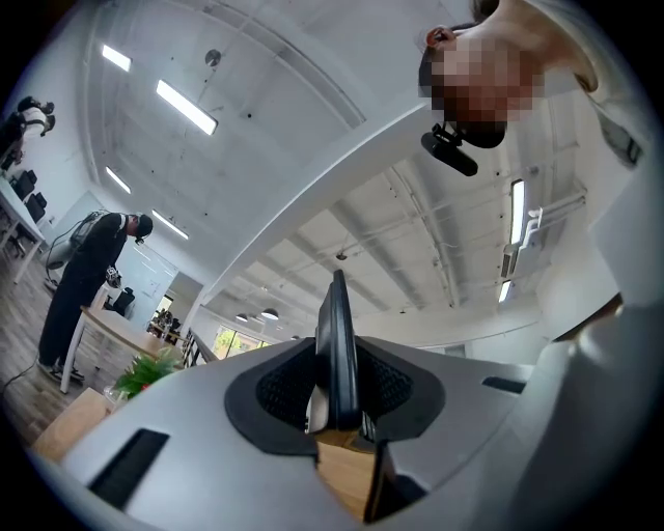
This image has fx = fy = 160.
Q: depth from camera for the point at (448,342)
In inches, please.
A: approximately 164.0 inches
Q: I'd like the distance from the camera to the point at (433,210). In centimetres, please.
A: approximately 214.3 centimetres
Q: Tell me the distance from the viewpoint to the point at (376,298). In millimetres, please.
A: approximately 5635 millimetres
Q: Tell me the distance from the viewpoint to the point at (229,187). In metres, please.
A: approximately 2.838 metres
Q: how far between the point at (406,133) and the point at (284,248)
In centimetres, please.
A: approximately 391.8 centimetres
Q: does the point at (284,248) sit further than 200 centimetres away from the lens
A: yes
